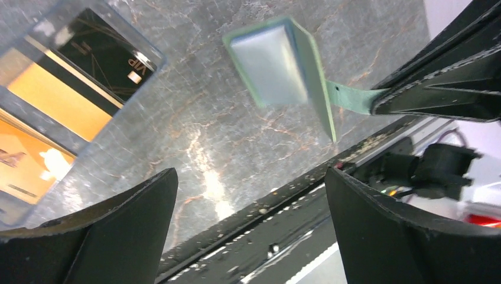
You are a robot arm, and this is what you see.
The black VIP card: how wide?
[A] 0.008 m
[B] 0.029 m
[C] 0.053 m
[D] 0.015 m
C
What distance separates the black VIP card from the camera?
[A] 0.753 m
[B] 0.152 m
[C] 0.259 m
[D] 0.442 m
C
